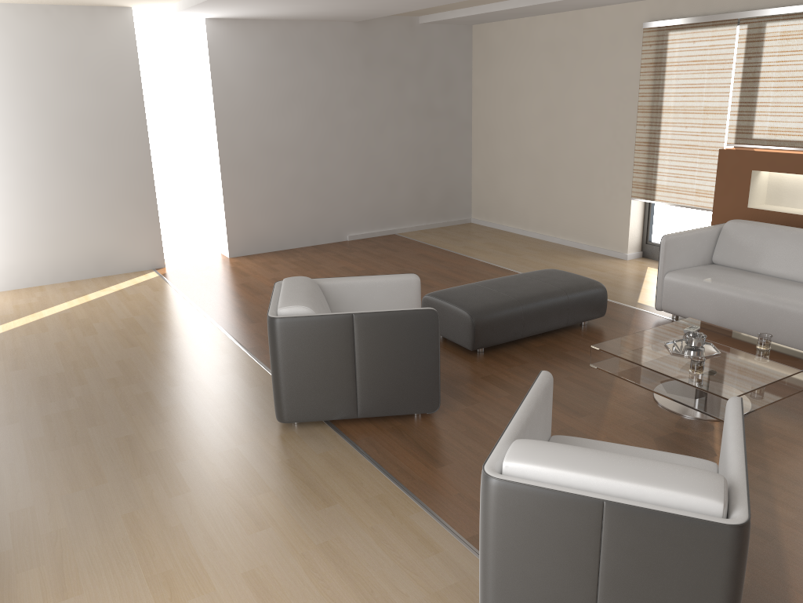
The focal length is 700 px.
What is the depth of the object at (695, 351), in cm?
401.8
